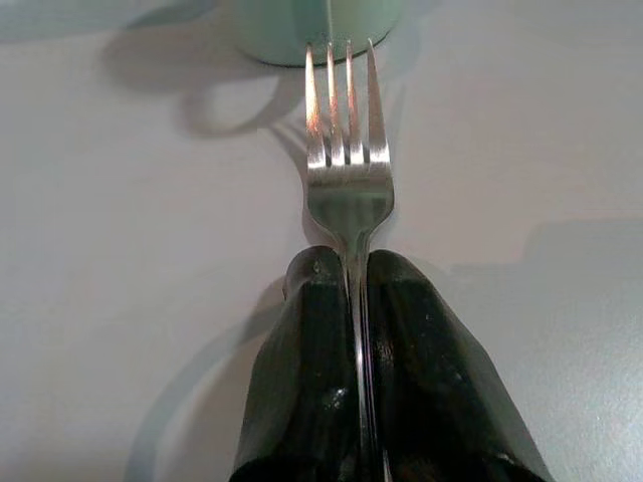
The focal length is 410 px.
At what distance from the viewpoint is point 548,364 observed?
93 millimetres

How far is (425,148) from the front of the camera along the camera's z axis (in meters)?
0.133

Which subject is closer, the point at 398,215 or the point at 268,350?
the point at 268,350

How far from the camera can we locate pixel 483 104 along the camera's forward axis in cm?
14.5

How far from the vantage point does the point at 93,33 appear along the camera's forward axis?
20.8 centimetres

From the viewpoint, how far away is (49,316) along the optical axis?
4.45 inches

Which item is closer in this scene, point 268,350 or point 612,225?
point 268,350

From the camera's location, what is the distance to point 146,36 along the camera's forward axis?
0.200 metres

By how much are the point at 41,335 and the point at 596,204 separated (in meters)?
0.159

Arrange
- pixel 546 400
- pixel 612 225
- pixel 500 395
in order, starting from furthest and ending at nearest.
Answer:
pixel 612 225
pixel 546 400
pixel 500 395

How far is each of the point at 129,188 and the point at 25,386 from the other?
6.5cm

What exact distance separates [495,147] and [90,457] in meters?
0.140

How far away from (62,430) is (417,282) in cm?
8.8

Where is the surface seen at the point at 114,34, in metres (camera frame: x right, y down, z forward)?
(-0.105, -0.102, 0.206)

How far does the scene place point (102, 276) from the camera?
0.390 ft

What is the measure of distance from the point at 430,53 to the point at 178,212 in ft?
0.382

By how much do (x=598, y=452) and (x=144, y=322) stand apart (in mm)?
109

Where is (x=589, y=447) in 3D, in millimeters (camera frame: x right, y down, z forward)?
(55, 43, 83)

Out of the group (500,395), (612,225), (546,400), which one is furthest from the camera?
(612,225)

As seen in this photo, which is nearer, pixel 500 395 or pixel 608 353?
pixel 500 395

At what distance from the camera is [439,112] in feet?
0.469

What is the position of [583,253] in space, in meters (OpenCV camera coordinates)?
(0.070, 0.005, 0.108)

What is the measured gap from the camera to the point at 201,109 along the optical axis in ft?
0.524
